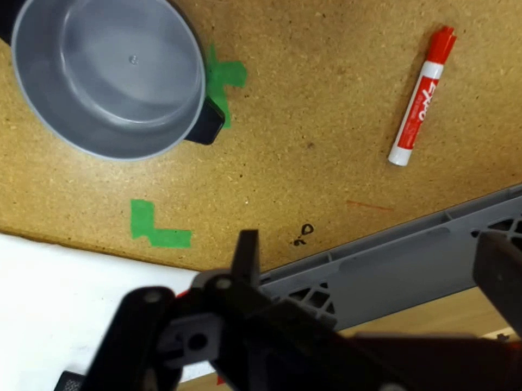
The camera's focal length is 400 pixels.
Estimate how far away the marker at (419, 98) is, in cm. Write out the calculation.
Real size ≈ 12.1 cm
Opposite edges: (395, 165), (447, 27)
Size in pixels = sqrt((447 - 395)^2 + (165 - 27)^2) = 147 px
Depth = focal length * real size / size in pixels = 400 * 12.1 / 147 = 32.9 cm
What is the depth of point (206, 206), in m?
0.392
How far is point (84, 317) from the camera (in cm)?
44.3
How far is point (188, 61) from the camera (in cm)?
31.9
